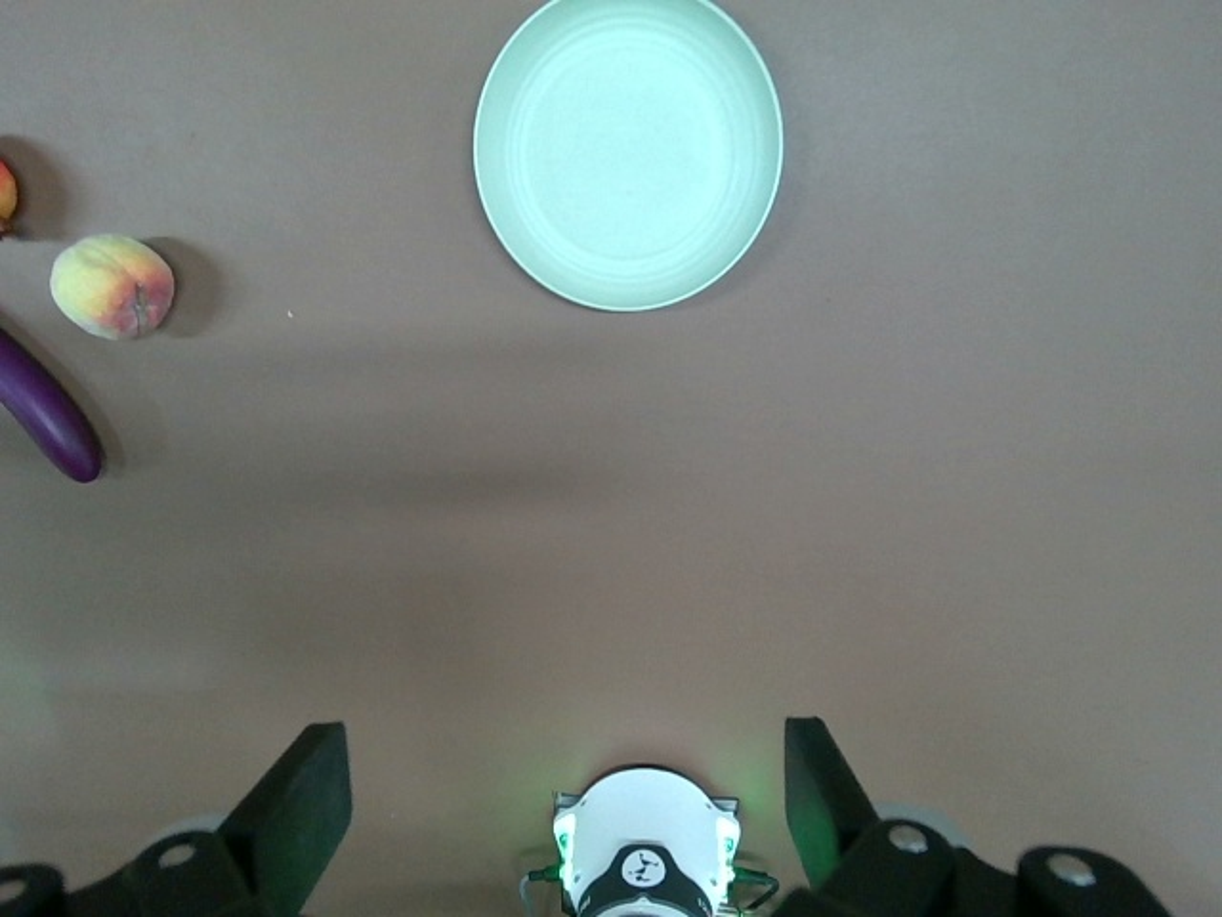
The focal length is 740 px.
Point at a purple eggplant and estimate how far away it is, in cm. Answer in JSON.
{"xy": [56, 419], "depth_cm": 62.4}
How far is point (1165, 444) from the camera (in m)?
0.609
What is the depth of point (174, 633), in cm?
71.7
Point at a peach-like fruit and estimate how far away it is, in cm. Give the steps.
Location: (113, 285)
Endpoints: (112, 235), (112, 339)
Apparent span = 339 - 235 = 104 px
Physical span ~ 7.8 cm
Depth = focal length * physical span / apparent span = 740 * 7.8 / 104 = 55.5 cm
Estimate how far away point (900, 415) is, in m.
0.612
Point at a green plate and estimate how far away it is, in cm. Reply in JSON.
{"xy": [629, 151], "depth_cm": 55.3}
